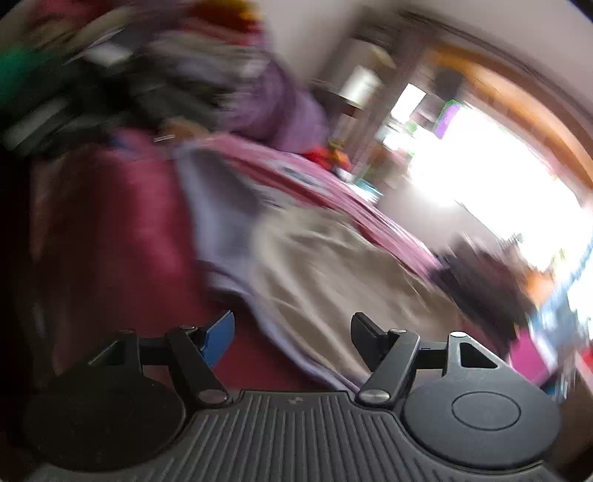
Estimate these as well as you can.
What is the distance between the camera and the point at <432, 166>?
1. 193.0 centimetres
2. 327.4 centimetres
2.
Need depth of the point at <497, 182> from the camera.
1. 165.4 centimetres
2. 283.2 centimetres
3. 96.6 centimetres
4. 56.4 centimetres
2.
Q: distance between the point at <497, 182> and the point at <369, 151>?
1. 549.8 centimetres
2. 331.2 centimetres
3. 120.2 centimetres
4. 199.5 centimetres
4.
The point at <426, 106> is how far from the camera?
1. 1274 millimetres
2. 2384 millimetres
2.
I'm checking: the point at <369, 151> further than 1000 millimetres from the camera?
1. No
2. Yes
2.
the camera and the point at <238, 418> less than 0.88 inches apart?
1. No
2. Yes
1.
